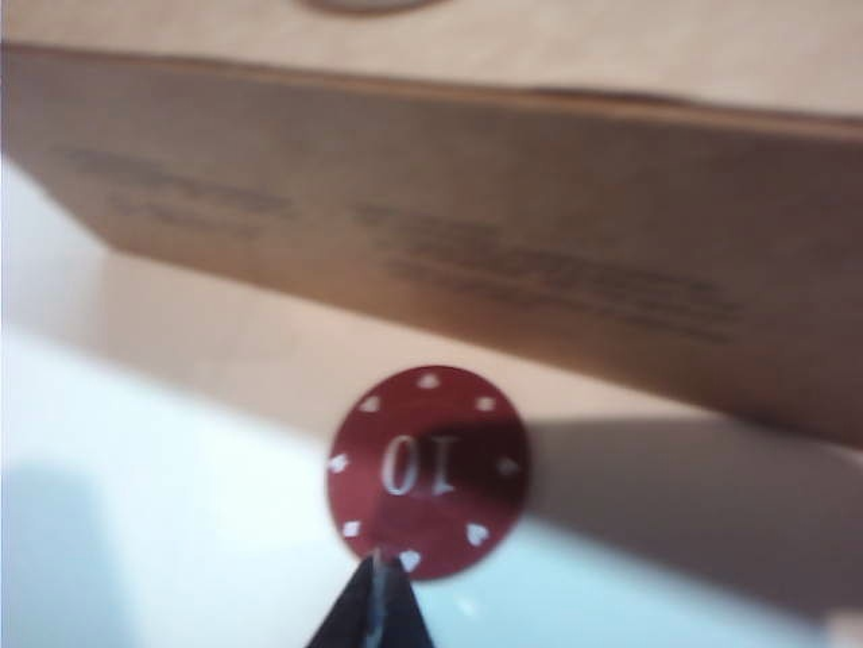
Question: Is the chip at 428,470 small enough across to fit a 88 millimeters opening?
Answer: Yes.

